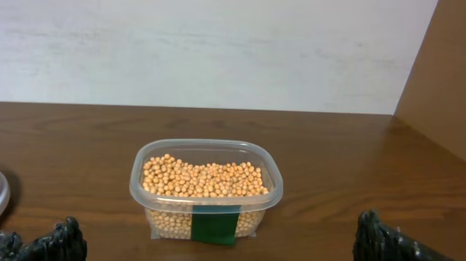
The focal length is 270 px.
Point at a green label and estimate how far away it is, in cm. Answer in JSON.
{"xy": [213, 225], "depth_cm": 27.6}
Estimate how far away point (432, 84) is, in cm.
58.6
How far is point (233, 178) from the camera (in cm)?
31.2
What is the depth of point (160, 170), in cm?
30.4
